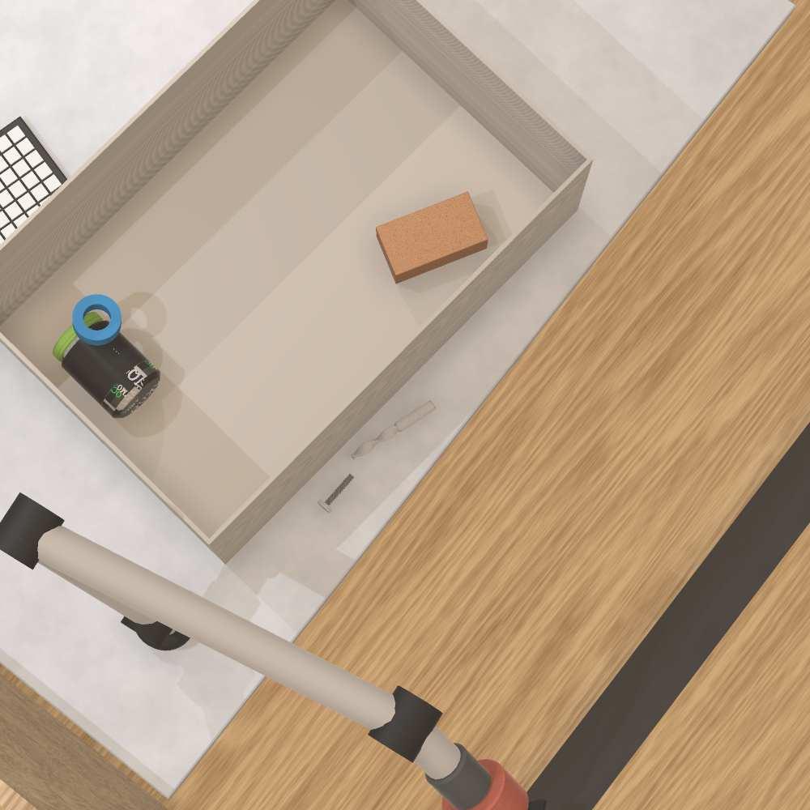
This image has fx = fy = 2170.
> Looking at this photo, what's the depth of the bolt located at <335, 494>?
The depth of the bolt located at <335, 494> is 255 cm.
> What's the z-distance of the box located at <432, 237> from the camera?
The picture puts the box located at <432, 237> at a depth of 257 cm.
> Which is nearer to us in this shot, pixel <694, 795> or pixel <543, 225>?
Looking at pixel <694, 795> and pixel <543, 225>, what sits nearer the lens is pixel <543, 225>.
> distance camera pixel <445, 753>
The distance between the lens and pixel <445, 753> is 221 cm.
